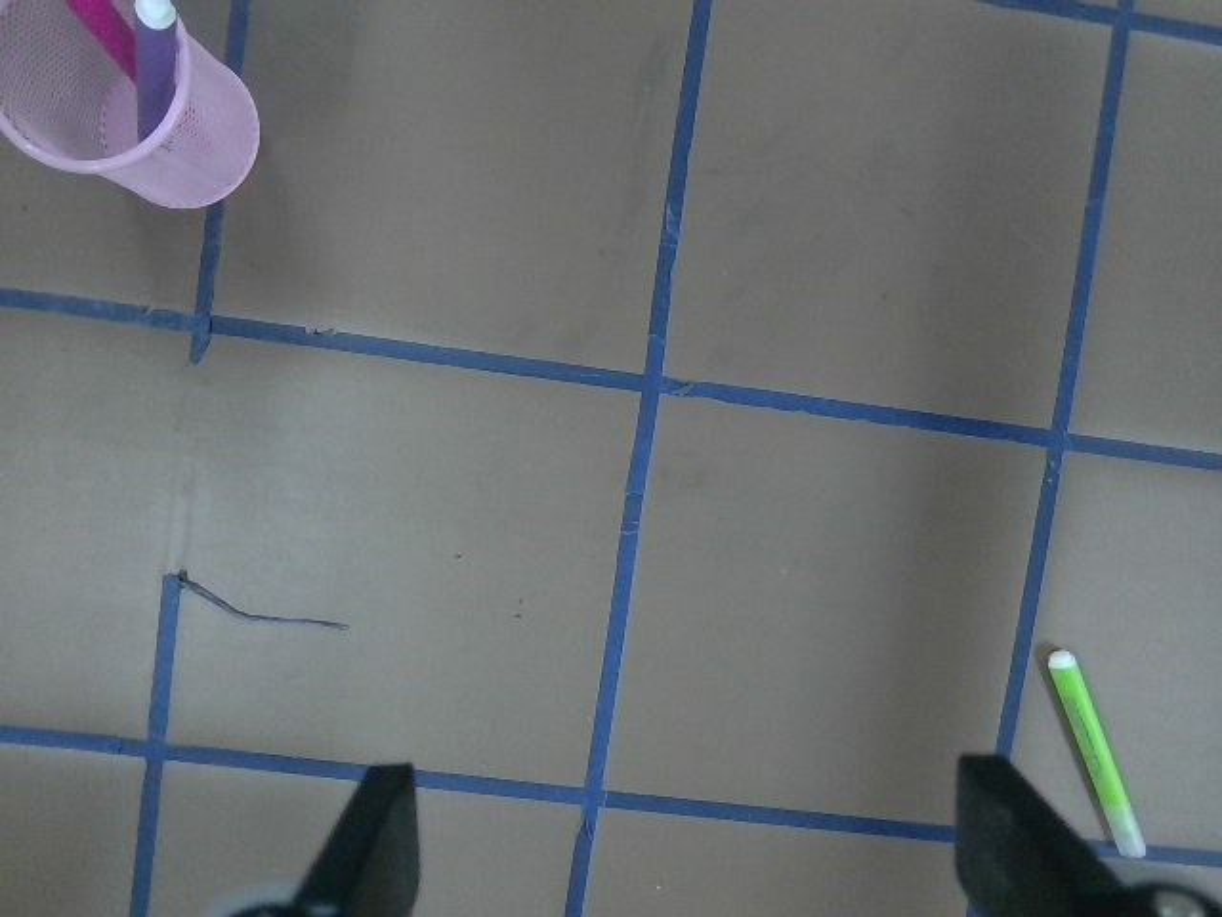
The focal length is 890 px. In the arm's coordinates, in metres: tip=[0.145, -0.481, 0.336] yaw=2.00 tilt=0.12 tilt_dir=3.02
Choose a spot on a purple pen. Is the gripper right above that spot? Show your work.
Purple pen: pixel (163, 42)
Where the gripper would land: (601, 555)
Offset right in the picture ≈ -0.181 m
Offset up in the picture ≈ 0.231 m
Picture right, in the arm's axes = (cos(yaw), sin(yaw)) = (cos(2.00), sin(2.00)) = (-0.416, 0.909)
Picture up, in the arm's axes = (-sin(yaw), cos(yaw)) = (-0.909, -0.416)
Move = offset right * picture right + offset up * picture up = -0.181 * (-0.416, 0.909) + 0.231 * (-0.909, -0.416) = (-0.135, -0.261) m
New position = tip + move = (0.145, -0.481) + (-0.135, -0.261) = (0.010, -0.742) m
Length of the move = sqrt((-0.135)^2 + (-0.261)^2) = 0.294 m
Lined up (within 0.02 m)? 0.294 >= 0.02, so no
